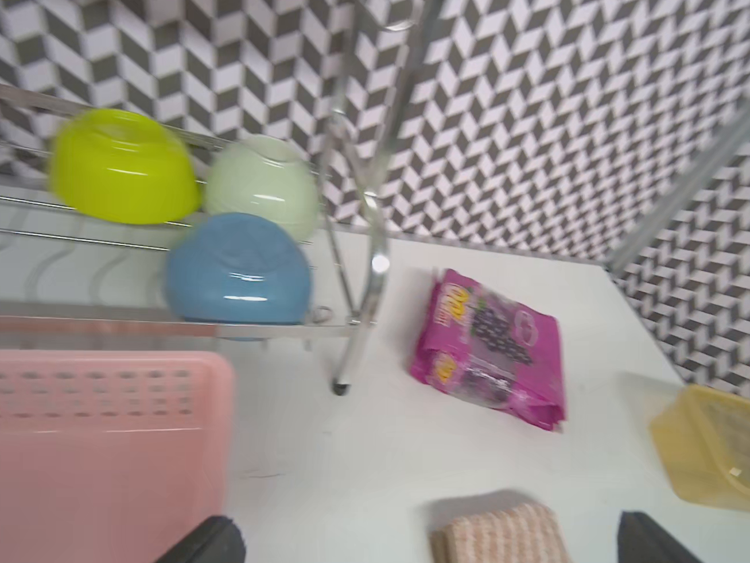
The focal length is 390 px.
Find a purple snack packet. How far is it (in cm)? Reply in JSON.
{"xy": [489, 344], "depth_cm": 40.5}
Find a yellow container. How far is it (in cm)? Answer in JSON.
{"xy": [714, 464], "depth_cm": 39.2}
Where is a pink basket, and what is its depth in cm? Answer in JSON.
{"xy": [14, 474], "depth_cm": 24.8}
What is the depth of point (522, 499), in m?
0.369
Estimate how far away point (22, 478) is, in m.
0.248
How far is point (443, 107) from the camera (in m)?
0.481
